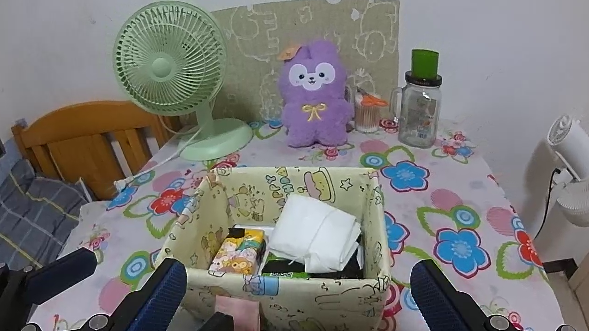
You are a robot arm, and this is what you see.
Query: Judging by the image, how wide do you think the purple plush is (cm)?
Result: 12.2 cm.
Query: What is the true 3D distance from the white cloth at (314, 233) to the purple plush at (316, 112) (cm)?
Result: 30.3 cm.
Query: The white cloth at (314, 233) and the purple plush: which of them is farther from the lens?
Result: The purple plush.
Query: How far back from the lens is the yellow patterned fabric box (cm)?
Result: 34.5 cm.
